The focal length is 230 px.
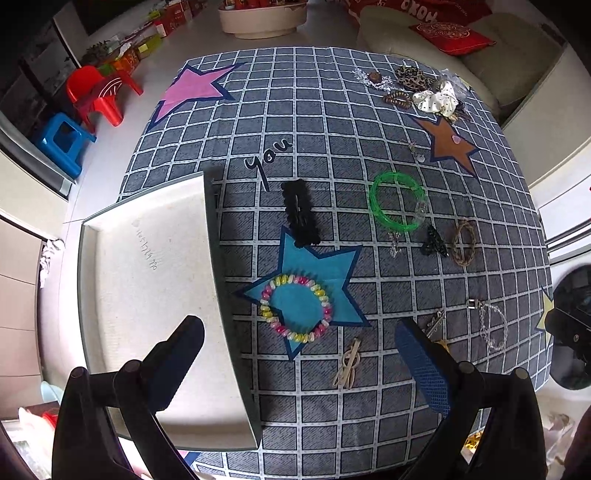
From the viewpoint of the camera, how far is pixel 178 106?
305 millimetres

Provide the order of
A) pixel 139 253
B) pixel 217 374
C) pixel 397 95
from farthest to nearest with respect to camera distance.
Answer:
pixel 397 95, pixel 139 253, pixel 217 374

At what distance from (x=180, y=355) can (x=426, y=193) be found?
1.014 feet

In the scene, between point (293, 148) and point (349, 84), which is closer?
point (293, 148)

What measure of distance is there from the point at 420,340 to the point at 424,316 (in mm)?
168

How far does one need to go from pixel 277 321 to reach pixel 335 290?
0.066m

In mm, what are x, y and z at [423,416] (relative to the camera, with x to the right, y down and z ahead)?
(150, 196, 188)

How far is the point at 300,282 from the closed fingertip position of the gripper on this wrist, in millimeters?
96

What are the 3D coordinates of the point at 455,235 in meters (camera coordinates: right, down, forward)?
(0.205, -0.022, 0.244)

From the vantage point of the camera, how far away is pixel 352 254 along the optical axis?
239mm

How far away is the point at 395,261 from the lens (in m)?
0.238

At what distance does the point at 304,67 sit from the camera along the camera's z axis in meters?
0.336

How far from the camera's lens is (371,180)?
264 mm

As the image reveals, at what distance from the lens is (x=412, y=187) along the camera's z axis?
0.258 metres

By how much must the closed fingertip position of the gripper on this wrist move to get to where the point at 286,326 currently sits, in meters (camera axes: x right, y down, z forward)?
(-0.011, 0.039, 0.089)

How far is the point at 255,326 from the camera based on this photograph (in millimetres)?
219

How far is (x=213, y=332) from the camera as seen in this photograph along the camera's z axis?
0.693ft

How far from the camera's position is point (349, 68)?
340 millimetres

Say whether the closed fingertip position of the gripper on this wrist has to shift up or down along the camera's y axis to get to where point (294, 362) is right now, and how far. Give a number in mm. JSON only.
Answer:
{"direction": "down", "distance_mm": 75}

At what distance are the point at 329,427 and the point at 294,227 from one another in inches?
8.81

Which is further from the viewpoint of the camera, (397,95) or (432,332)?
(397,95)

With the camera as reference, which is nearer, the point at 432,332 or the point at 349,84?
the point at 432,332

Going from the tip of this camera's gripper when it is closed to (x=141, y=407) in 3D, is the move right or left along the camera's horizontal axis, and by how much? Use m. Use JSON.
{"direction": "left", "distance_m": 0.050}

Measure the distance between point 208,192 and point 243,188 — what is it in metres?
0.044

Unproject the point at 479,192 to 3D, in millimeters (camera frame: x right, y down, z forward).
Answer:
(288, -95, 267)

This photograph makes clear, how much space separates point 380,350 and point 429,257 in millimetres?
122

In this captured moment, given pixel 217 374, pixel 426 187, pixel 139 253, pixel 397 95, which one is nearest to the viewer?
pixel 217 374
